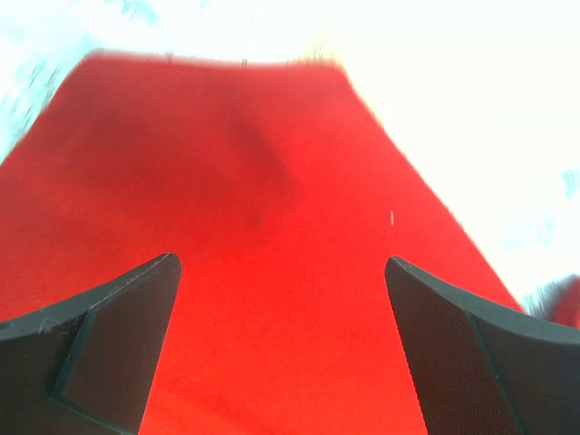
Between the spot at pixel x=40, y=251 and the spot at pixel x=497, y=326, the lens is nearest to the spot at pixel x=497, y=326.
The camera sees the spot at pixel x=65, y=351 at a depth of 7 cm.
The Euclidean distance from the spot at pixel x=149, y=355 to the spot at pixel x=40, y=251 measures 10 cm.
